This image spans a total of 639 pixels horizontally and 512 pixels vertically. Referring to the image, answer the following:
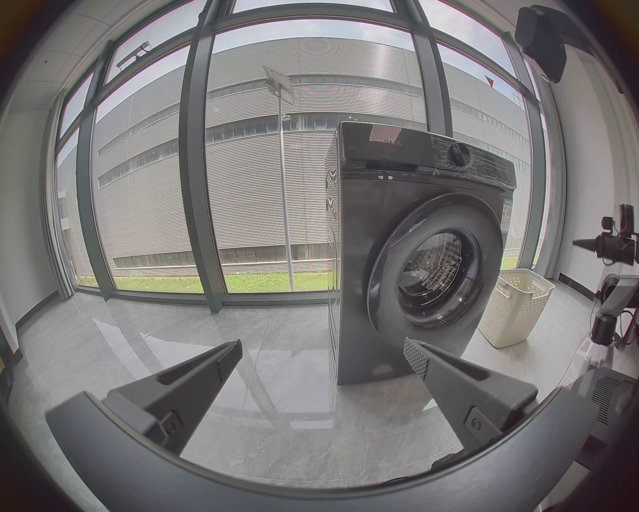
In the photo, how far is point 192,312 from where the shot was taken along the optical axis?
3.340 feet

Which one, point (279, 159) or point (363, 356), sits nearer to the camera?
point (363, 356)

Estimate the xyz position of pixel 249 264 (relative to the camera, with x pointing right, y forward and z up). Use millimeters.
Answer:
(-459, 1107, -59)

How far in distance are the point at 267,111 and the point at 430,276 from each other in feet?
3.732

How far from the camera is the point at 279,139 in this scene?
0.865 metres

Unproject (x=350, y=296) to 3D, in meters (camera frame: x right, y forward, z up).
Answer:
(0.081, 0.425, -0.104)

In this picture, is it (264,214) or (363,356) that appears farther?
(264,214)

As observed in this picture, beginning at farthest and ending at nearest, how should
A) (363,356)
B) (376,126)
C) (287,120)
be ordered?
1. (287,120)
2. (363,356)
3. (376,126)

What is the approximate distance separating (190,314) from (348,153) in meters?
1.321

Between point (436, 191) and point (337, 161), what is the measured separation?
0.239 metres

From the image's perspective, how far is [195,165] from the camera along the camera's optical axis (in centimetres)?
79.0

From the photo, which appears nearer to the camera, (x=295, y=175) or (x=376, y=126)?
(x=376, y=126)

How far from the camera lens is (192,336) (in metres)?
0.805

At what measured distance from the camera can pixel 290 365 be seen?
0.683 metres

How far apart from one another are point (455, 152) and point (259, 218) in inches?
38.79

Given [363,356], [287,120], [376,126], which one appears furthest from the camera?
[287,120]

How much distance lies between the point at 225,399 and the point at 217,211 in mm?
1004

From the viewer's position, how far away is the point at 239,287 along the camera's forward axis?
1160 mm

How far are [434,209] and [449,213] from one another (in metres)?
0.052

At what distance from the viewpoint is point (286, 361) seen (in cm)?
70.7

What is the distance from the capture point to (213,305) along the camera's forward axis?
3.318 feet

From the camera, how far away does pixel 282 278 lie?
1.148m

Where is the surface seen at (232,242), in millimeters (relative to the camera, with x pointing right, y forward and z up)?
(-554, 1051, 85)
